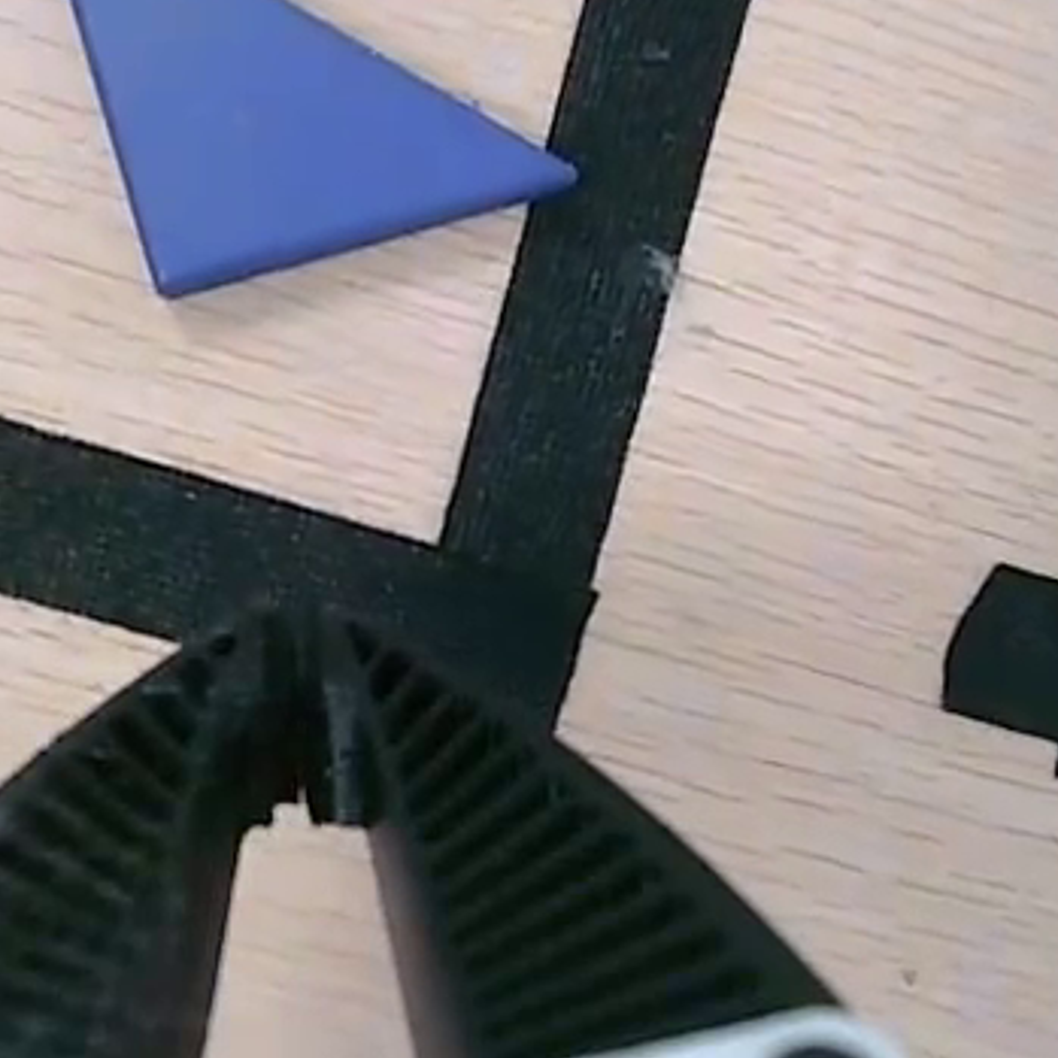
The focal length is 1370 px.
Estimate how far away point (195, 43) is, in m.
0.146
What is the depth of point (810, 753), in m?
0.162
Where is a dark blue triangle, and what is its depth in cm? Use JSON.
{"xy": [259, 107], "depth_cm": 14.6}
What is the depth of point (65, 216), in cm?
15.3
